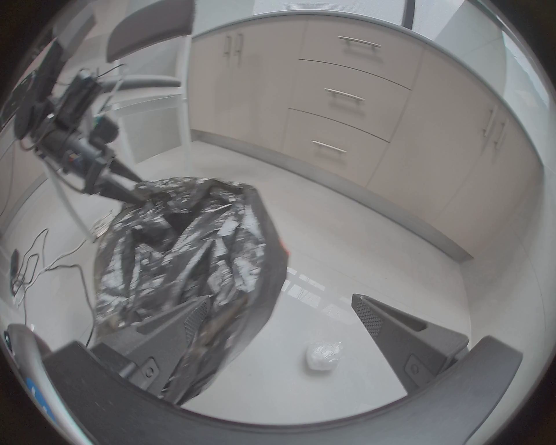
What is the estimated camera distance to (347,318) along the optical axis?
1.096 feet

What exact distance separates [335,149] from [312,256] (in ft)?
1.53

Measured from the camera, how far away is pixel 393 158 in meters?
0.48

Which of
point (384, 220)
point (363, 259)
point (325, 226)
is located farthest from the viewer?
point (384, 220)

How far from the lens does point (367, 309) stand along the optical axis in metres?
0.07

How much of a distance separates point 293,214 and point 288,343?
1.418ft

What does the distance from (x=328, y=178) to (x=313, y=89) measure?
422mm

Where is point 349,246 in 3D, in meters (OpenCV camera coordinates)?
(0.263, 0.085, 0.513)

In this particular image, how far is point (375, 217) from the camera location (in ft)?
2.18

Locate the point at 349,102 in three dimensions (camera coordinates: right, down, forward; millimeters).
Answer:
(278, -461, 443)

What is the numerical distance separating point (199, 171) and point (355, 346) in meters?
0.94

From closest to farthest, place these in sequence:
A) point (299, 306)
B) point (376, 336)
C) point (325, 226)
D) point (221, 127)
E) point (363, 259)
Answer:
1. point (376, 336)
2. point (299, 306)
3. point (363, 259)
4. point (325, 226)
5. point (221, 127)

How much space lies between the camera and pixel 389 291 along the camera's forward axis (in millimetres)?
398

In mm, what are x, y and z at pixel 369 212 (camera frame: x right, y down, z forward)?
(461, -51, 682)

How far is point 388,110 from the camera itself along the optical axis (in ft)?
1.27

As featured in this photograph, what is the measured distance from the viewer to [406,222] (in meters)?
0.62

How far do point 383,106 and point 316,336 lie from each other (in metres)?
0.77

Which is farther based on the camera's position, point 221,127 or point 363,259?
point 221,127

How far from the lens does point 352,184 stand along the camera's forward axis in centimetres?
67.3

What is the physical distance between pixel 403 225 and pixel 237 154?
3.507ft

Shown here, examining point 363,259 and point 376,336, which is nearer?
point 376,336

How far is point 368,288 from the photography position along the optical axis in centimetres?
40.1
